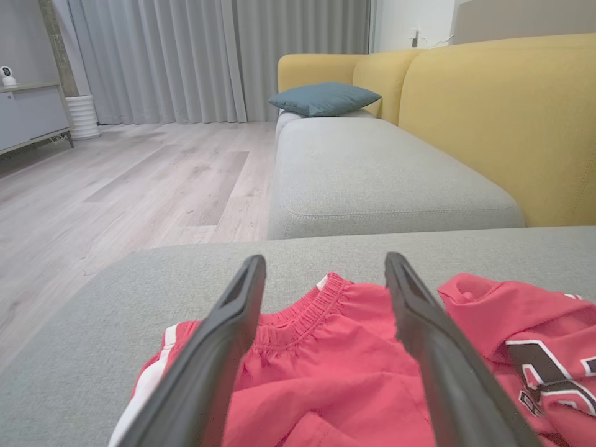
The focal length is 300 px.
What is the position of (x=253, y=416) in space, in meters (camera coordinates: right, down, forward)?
(-0.025, 0.110, 0.168)

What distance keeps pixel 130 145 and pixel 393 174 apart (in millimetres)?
2646

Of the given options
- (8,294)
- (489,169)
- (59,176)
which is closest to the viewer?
(489,169)

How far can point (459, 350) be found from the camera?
0.209 ft

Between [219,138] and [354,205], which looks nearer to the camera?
[354,205]

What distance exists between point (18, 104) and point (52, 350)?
102.83 inches

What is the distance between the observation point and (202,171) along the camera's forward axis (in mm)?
1977

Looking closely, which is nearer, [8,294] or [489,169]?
[489,169]

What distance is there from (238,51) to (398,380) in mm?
3808

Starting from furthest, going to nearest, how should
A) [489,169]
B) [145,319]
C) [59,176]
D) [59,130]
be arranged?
[59,130], [59,176], [489,169], [145,319]

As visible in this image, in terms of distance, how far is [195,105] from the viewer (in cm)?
359.4

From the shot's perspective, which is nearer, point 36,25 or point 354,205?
point 354,205

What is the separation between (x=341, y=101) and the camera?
162.8 centimetres

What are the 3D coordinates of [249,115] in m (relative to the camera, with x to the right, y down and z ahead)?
(-0.557, -1.272, 3.662)

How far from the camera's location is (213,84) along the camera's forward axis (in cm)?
349.8

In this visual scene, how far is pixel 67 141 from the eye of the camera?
2892mm

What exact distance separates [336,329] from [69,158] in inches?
110.79

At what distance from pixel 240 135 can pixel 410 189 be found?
2.610m

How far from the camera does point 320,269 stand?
14.51 inches

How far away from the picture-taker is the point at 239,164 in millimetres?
2124

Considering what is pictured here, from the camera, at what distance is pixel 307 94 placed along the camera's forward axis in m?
1.678

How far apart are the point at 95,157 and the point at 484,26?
8.545 ft

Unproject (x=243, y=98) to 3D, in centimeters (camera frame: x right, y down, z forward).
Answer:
(-61.1, -142.3, 355.4)
